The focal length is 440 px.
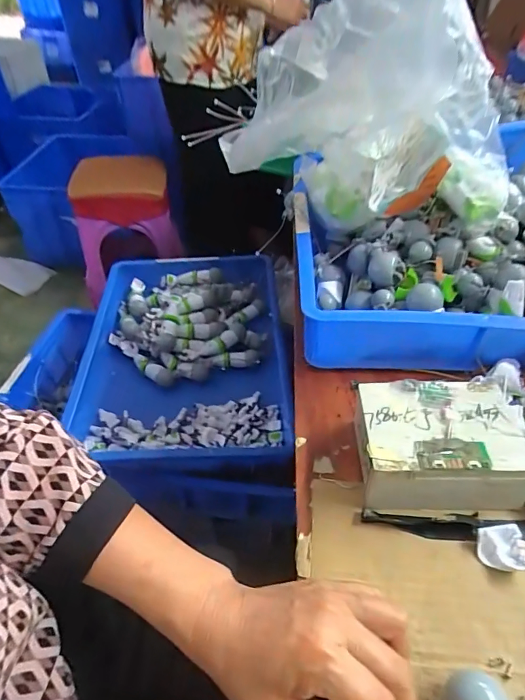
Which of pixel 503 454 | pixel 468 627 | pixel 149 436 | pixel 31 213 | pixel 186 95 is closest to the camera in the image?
pixel 468 627

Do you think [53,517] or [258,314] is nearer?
[53,517]

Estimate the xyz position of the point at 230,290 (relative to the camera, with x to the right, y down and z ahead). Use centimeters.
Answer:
(-7.2, -13.6, 104.0)

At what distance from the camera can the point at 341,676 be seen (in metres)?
0.216

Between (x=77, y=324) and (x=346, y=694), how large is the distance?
1011 millimetres

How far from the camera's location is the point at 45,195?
1882 millimetres

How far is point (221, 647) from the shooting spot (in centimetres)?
24.4

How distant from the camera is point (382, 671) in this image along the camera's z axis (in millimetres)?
227

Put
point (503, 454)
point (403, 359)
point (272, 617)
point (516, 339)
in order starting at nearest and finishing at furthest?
point (272, 617)
point (503, 454)
point (516, 339)
point (403, 359)

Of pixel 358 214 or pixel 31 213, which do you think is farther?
pixel 31 213

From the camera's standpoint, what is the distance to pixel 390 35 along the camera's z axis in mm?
485

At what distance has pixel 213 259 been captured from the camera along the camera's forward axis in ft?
3.504

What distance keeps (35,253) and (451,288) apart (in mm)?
2031

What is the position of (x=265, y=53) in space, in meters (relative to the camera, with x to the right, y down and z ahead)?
(0.005, -0.332, 0.511)

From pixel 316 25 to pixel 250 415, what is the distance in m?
0.573

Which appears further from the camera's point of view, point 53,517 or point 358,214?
point 358,214

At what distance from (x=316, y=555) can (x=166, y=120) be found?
62.05 inches

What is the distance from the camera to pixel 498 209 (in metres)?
0.471

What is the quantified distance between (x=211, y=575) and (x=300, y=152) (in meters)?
0.505

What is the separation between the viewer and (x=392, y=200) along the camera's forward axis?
0.479 metres

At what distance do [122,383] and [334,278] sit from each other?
53.4 centimetres

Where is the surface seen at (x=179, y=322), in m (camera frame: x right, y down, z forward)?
(-0.166, -0.055, 0.907)

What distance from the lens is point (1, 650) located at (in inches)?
9.02
